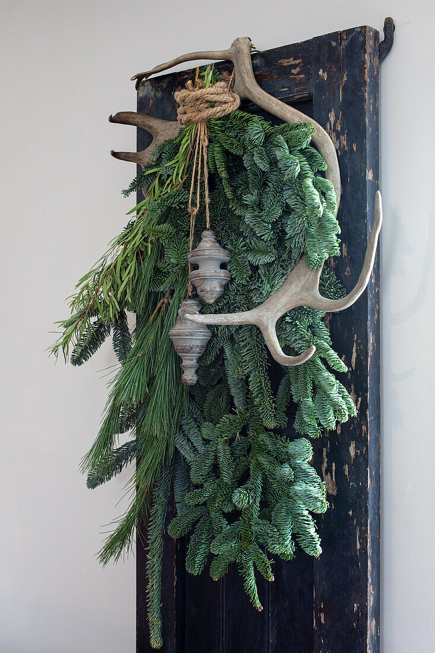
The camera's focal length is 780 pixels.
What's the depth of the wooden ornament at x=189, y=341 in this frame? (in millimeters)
1255
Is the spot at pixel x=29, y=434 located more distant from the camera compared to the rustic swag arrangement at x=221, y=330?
Yes
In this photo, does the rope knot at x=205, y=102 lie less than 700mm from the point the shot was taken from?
No
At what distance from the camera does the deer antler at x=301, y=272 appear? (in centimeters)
121.3
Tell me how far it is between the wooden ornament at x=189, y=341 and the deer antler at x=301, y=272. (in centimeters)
21.1
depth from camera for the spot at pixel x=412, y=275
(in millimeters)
1311
